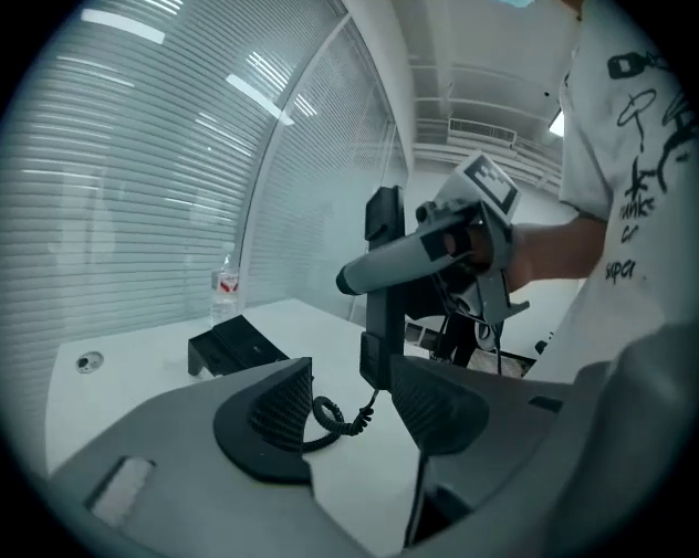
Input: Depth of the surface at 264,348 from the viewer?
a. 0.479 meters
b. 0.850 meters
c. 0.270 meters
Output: c
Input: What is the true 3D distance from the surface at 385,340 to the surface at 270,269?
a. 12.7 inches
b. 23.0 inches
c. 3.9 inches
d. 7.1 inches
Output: b
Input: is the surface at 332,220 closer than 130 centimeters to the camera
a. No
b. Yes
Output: b
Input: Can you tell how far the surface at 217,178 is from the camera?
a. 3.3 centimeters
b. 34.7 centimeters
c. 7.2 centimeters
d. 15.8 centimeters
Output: b
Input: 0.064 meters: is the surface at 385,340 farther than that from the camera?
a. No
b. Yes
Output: b
